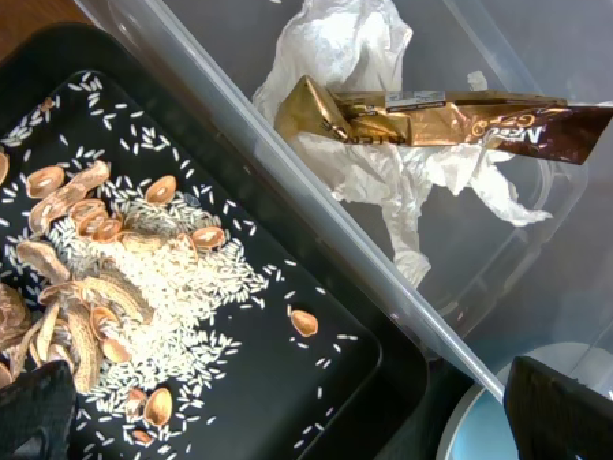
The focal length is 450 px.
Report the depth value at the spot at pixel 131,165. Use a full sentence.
From the viewpoint of this photo, the spot at pixel 131,165 is 0.239 meters away.

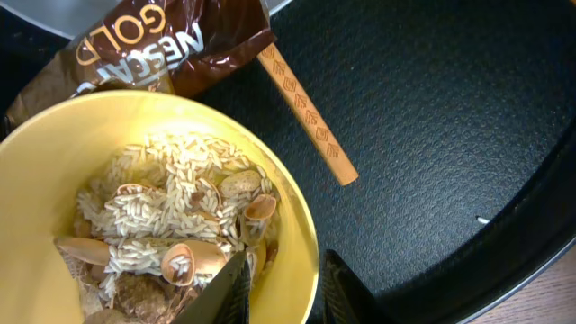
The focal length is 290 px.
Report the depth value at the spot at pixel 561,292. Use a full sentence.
From the viewpoint of this photo, the spot at pixel 561,292 is 0.163 meters away.

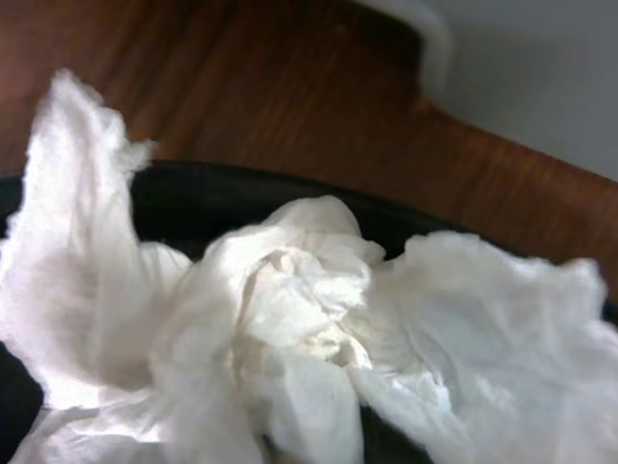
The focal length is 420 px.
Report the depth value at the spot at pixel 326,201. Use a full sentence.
From the viewpoint of this photo, the spot at pixel 326,201 is 0.086 meters away.

